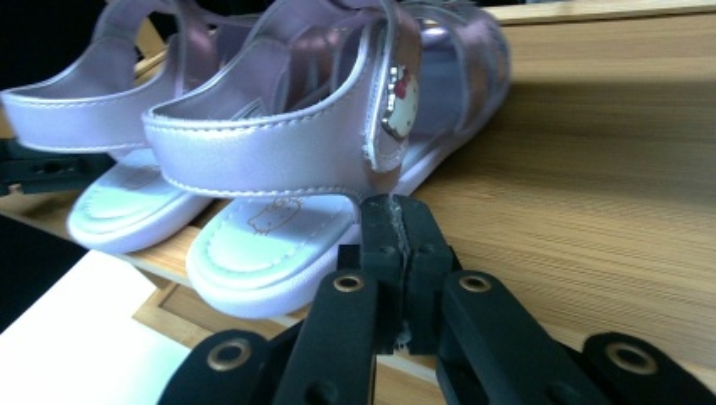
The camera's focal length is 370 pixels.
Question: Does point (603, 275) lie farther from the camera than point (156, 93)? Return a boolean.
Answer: false

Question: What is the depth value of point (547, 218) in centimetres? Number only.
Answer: 11.8

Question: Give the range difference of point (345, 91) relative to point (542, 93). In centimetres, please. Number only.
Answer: -8.5

